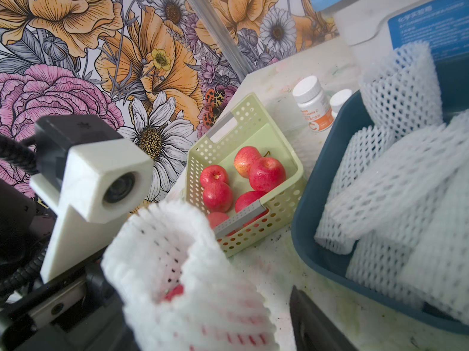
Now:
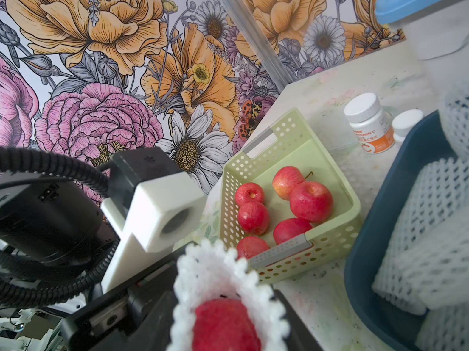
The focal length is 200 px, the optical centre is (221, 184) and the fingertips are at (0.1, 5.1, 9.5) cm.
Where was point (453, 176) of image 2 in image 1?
[371, 140]
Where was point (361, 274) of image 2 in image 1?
[305, 227]
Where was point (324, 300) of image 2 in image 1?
[280, 259]
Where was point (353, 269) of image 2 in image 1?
[298, 223]
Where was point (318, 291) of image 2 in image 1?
[275, 252]
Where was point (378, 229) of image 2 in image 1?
[319, 189]
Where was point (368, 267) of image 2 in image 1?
[311, 221]
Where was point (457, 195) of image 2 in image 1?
[373, 155]
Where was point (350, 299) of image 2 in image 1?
[297, 249]
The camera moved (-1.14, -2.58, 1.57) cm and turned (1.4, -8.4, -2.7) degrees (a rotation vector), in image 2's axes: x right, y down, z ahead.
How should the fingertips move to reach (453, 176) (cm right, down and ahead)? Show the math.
In image 1: (371, 140)
Lens distortion: small
Corrected for the turn = (371, 140) rotated by (-1.4, 8.4, 2.7) degrees = (424, 148)
Parallax in x = 424 - 453 = -29 px
Pixels from centre = 424 - 221 = 203 px
Depth = (focal length · move right - pixels from centre · move ahead) / parallax = (200 · (-1.14) - 203 · 1.57) / (-29) = (-228 - 318.71) / (-29) = -546.71 / (-29) = 18.9 cm
Right of the camera = (x - centre x) · depth / focal length = (453 - 221) · 18.9 / 200 = 21.9 cm
Down from the camera = (y - centre y) · depth / focal length = (176 - 184) · 18.9 / 200 = -0.8 cm
Offset = (right, down, depth) - fingertips = (21.9, -0.8, 18.9) - (0.1, 5.1, 9.5) = (21.8, -5.9, 9.4) cm
Would the fingertips close on that exact spot? no
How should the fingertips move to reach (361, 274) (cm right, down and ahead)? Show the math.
In image 1: (305, 227)
Lens distortion: small
Corrected for the turn = (305, 227) rotated by (-1.4, 8.4, 2.7) degrees = (340, 241)
Parallax in y = 241 - 274 = -33 px
Pixels from centre = 241 - 184 = 57 px
Depth = (focal length · move down - pixels from centre · move ahead) / parallax = (200 · (-2.58) - 57 · 1.57) / (-33) = (-516 - 89.49) / (-33) = -605.49 / (-33) = 18.3 cm
Right of the camera ≈ 12.7 cm
Down from the camera ≈ 7.7 cm
Offset = (right, down, depth) - fingertips = (12.7, 7.7, 18.3) - (0.1, 5.1, 9.5) = (12.6, 2.6, 8.8) cm
Would the fingertips close on that exact spot? no
